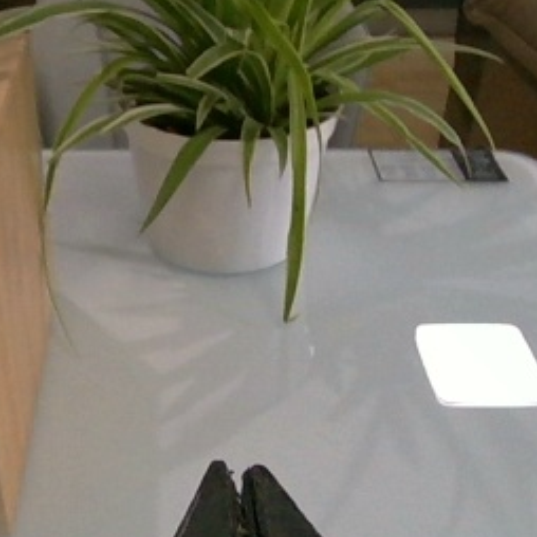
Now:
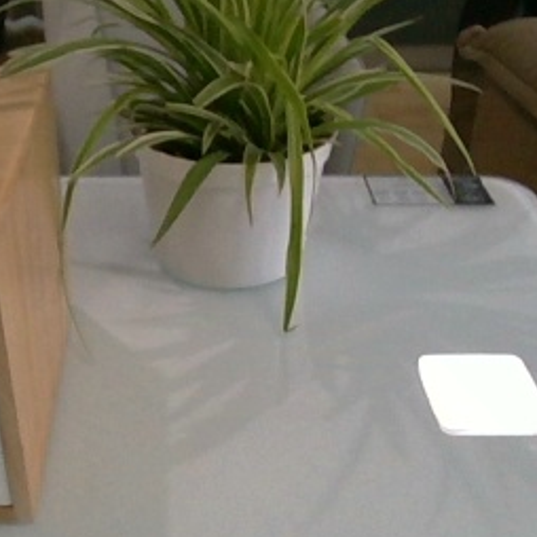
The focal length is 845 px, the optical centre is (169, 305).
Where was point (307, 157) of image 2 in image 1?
[311, 132]
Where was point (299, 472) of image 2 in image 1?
[300, 479]
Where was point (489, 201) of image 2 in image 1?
[502, 178]
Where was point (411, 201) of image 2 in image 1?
[419, 178]
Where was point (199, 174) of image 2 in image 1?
[194, 151]
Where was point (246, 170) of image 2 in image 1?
[244, 146]
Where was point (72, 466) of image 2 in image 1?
[54, 472]
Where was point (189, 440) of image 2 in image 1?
[181, 443]
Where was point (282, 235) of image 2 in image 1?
[282, 217]
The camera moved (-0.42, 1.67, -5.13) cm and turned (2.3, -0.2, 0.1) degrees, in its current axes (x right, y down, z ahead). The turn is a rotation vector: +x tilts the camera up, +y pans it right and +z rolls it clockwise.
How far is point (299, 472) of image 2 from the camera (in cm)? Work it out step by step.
In image 1: (300, 479)
Lens distortion: small
Without the rotation = (300, 479) rotated by (-2.3, 0.2, -0.1) degrees = (305, 515)
Shift in y = 515 − 472 = 43 px
Pixels from centre = 515 − 305 = 210 px
Depth = (focal length × move down − pixels from centre × move ahead) / shift = (845 × 1.67 − 210 × (-5.13)) / 43 = (1411.15 − (-1077.3)) / 43 = 2488.45 / 43 = 57.9 cm
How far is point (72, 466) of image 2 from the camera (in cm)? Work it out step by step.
In image 1: (54, 472)
Lens distortion: small
Without the rotation = (54, 472) rotated by (-2.3, 0.2, -0.1) degrees = (56, 508)
Shift in y = 508 − 466 = 42 px
Pixels from centre = 508 − 305 = 203 px
Depth = (focal length × move down − pixels from centre × move ahead) / shift = (845 × 1.67 − 203 × (-5.13)) / 42 = (1411.15 − (-1041.39)) / 42 = 2452.54 / 42 = 58.4 cm
